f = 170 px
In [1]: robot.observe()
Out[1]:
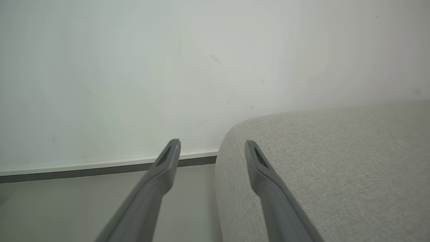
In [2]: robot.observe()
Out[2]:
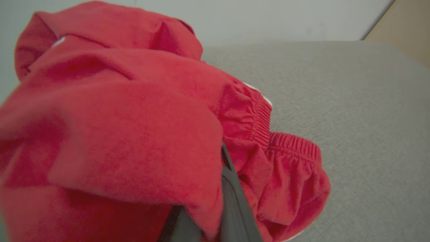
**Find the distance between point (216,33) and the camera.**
~521 millimetres

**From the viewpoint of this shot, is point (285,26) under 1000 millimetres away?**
Yes

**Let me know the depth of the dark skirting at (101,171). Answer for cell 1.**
~691 millimetres

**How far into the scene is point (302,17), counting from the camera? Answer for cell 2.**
~565 millimetres

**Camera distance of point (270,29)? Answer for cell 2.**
~572 millimetres

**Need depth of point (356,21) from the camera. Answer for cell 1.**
~484 millimetres

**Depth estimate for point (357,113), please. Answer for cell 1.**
~308 millimetres

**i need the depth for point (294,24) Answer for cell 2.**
~584 millimetres

